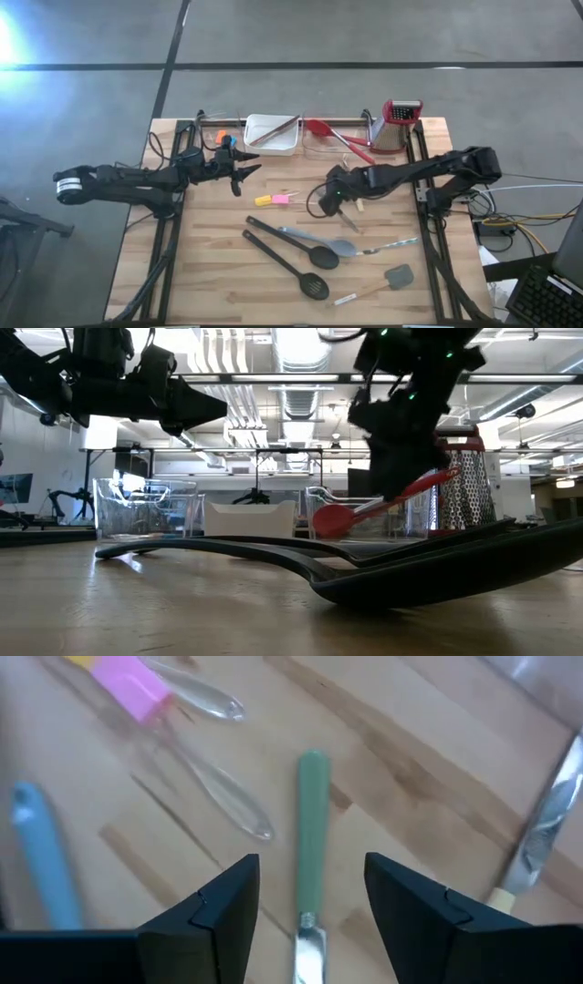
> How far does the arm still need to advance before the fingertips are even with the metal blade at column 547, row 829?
Close to 2.3 in.
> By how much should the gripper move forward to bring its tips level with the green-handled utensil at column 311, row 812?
2.9 in.
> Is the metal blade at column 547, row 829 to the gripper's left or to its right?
Right, as far as I can tell.
